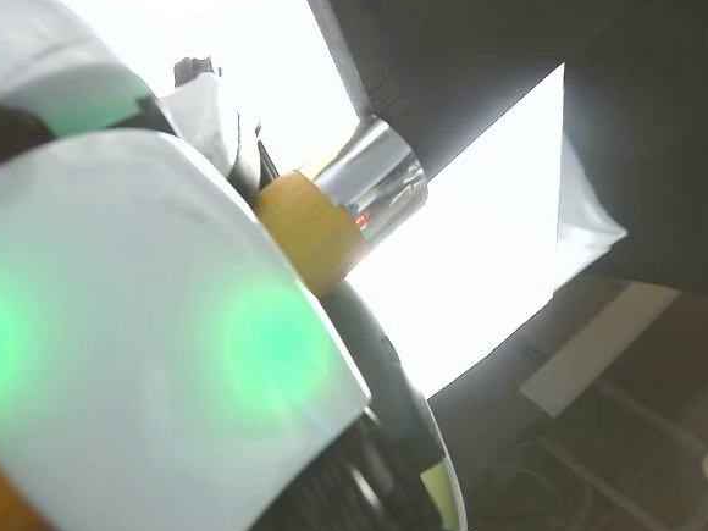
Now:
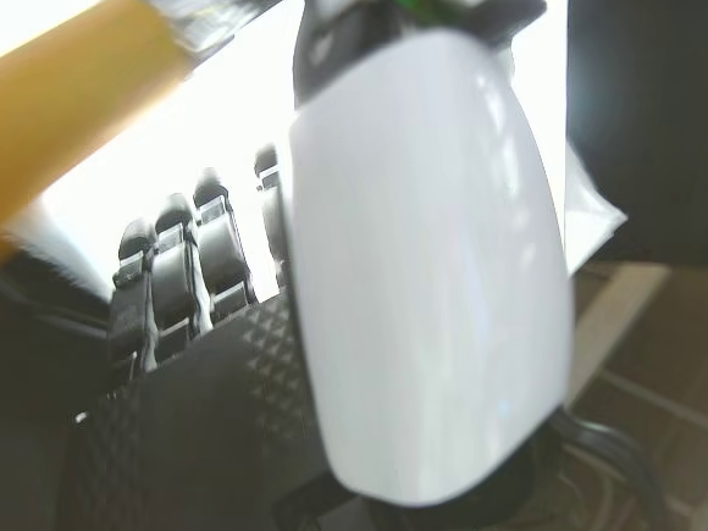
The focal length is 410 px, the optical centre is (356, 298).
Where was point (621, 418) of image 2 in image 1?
[612, 431]
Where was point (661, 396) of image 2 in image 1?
[656, 415]
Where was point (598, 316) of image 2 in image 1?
[604, 327]
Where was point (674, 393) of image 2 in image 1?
[670, 414]
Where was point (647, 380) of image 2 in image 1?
[644, 397]
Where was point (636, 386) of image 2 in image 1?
[632, 402]
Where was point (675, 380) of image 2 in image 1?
[674, 401]
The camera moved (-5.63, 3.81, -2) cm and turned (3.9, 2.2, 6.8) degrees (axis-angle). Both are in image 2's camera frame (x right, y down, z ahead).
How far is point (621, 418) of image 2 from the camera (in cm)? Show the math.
Same point in image 1: (612, 431)
Lens distortion: too large to triangulate
Estimated depth ≈ 173.9 cm
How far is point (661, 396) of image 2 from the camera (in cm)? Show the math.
Same point in image 1: (656, 415)
Lens distortion: too large to triangulate
Estimated depth ≈ 175.5 cm
